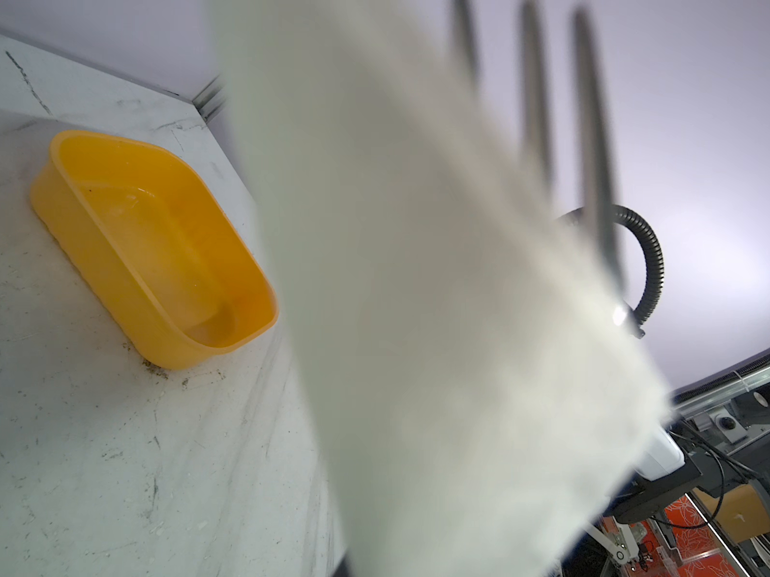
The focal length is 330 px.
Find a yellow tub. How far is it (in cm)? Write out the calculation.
Pixel: (138, 222)
Endpoints: (89, 284), (212, 195)
Span in pixels = sqrt((212 - 89)**2 + (284 - 195)**2) = 152 px
Physical span ~ 17.1 cm
Depth = focal length * physical span / span in pixels = 330 * 17.1 / 152 = 37.1 cm
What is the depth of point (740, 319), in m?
0.657
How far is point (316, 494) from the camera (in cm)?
43.3
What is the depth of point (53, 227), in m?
0.303
